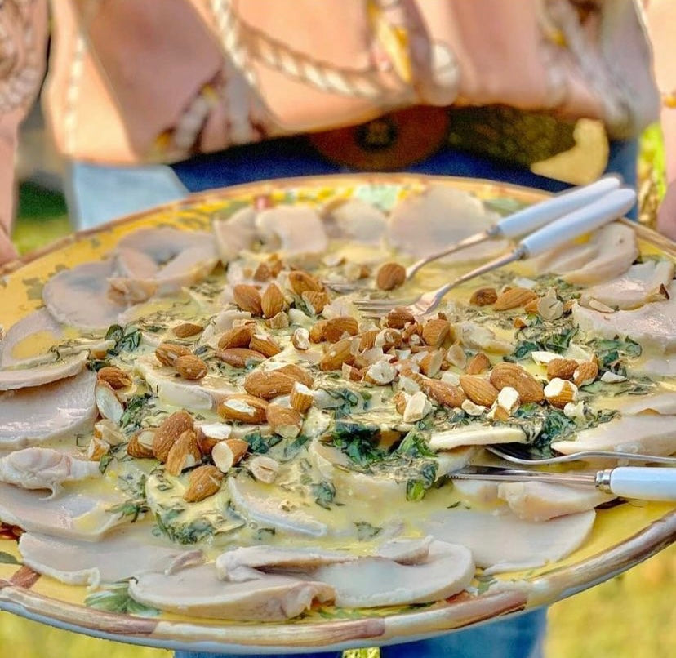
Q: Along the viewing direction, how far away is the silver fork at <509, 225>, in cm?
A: 71.5 centimeters.
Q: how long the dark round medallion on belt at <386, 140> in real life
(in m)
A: 0.072 meters.
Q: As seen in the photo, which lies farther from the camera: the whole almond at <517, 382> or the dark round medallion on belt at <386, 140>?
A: The dark round medallion on belt.
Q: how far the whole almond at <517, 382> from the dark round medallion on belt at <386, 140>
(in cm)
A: 25.8 centimeters.
